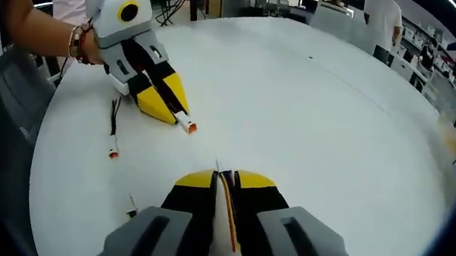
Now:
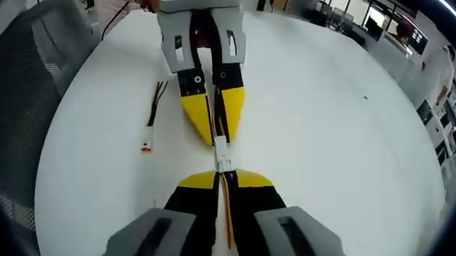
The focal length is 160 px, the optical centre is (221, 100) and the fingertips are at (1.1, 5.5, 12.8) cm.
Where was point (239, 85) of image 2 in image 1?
[173, 71]
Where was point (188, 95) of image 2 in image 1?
[141, 92]
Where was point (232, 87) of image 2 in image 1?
[169, 74]
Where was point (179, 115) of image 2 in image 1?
[136, 118]
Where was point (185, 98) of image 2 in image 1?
[139, 94]
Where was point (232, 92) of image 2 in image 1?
[170, 77]
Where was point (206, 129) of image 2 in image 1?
[165, 109]
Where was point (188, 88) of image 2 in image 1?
[138, 88]
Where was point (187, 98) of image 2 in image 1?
[140, 94]
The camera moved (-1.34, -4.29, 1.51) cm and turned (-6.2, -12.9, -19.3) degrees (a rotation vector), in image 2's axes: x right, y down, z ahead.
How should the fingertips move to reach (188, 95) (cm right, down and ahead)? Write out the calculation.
Same point in image 1: (141, 92)
Lens distortion: too large to triangulate
Depth by eye: about 13.4 cm
Right of the camera = (x - centre x) * depth / focal length = (188 - 221) * 13.4 / 160 = -2.8 cm
Down from the camera = (y - centre y) * depth / focal length = (95 - 100) * 13.4 / 160 = -0.4 cm
Offset = (right, down, depth) - fingertips = (-2.8, -0.4, 13.4) - (1.1, 5.5, 12.8) = (-3.9, -5.9, 0.6) cm
If I closed now, would that point be between the fingertips? no
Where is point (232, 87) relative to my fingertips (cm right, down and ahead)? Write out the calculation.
Same point in image 1: (169, 74)
Lens distortion: too large to triangulate
Depth by eye: about 14.0 cm
Right of the camera = (x - centre x) * depth / focal length = (232 - 221) * 14.0 / 160 = 1.0 cm
Down from the camera = (y - centre y) * depth / focal length = (87 - 100) * 14.0 / 160 = -1.1 cm
Offset = (right, down, depth) - fingertips = (1.0, -1.1, 14.0) - (1.1, 5.5, 12.8) = (-0.1, -6.6, 1.2) cm
If I closed now, would that point be between the fingertips? no
